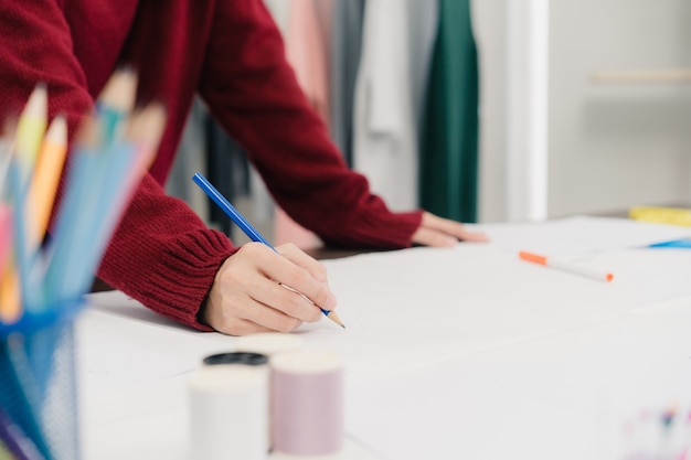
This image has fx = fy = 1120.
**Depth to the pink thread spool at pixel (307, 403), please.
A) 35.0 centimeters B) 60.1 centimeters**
B)

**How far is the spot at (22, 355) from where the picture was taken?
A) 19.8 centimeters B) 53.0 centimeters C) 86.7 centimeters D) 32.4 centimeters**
B)

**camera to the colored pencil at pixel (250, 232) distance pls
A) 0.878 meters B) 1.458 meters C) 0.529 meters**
A)

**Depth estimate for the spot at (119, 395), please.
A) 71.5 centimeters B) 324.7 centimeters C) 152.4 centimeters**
A)

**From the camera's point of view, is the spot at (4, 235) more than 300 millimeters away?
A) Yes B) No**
A)

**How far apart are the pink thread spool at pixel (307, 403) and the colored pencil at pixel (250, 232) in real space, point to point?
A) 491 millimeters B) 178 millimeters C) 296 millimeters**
C)

